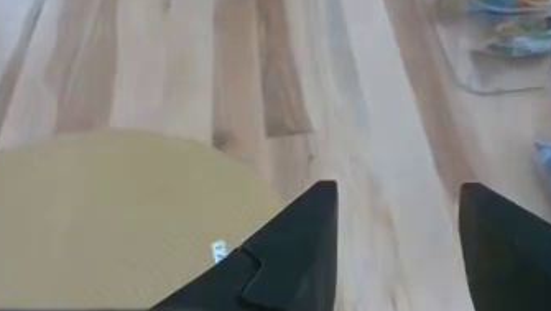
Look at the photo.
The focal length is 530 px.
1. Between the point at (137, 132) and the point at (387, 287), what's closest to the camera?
The point at (387, 287)
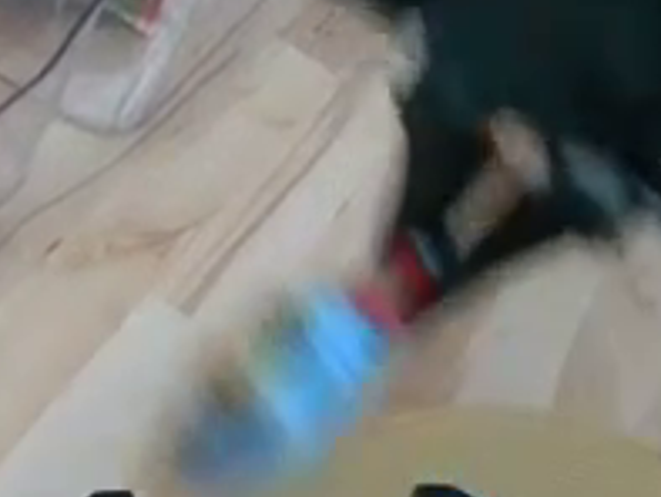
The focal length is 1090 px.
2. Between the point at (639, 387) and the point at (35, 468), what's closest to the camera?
The point at (35, 468)
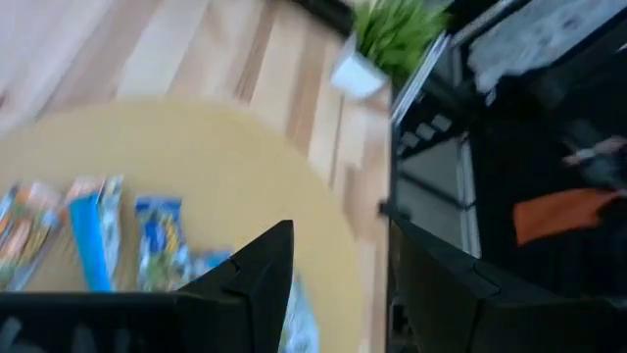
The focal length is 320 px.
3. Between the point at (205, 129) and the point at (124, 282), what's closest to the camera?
The point at (124, 282)
